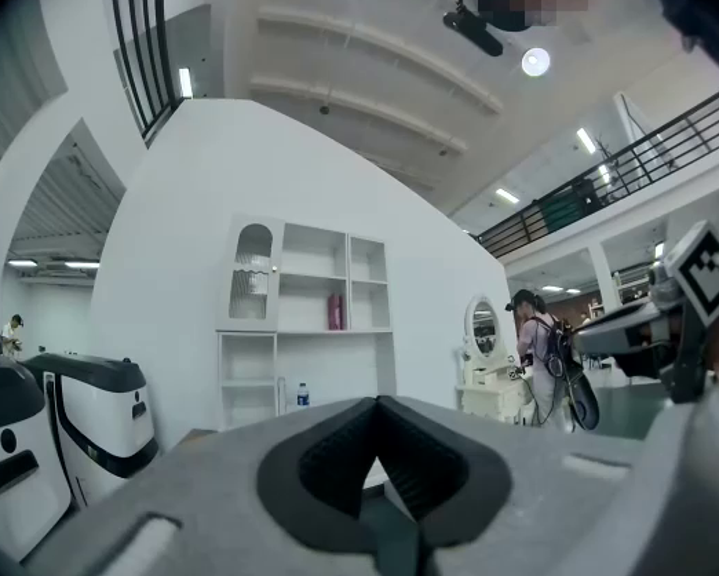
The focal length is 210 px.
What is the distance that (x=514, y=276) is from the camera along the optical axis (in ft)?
13.683

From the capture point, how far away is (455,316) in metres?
1.842

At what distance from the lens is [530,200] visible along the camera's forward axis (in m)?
4.124

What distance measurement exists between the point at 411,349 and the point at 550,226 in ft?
14.055

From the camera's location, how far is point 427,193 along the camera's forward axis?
5336mm

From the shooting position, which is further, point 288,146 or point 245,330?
point 288,146

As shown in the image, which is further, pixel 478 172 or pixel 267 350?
pixel 478 172

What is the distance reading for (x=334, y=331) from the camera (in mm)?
1139

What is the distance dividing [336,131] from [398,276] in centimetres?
406.5

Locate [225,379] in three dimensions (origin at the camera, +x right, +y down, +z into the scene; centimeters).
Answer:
(-70.5, 46.4, 93.3)

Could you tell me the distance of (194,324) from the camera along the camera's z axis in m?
1.099

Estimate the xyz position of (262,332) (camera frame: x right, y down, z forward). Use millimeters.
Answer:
(-486, 219, 982)

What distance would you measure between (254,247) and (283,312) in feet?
1.452

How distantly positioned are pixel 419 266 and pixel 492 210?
15.354ft

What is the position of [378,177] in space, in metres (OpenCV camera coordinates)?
(0.176, -1.141, 1.996)

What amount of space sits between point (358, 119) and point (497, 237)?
4208 mm

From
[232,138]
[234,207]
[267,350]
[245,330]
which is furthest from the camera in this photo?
[232,138]

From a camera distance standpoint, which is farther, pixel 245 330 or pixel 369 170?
pixel 369 170

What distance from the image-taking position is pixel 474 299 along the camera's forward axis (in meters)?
1.961

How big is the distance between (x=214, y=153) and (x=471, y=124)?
540.1cm

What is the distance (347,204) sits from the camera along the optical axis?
1.737 meters

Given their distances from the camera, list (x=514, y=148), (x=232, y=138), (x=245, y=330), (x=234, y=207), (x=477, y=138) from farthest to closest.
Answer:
(x=477, y=138), (x=514, y=148), (x=232, y=138), (x=234, y=207), (x=245, y=330)

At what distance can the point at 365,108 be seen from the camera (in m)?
3.559
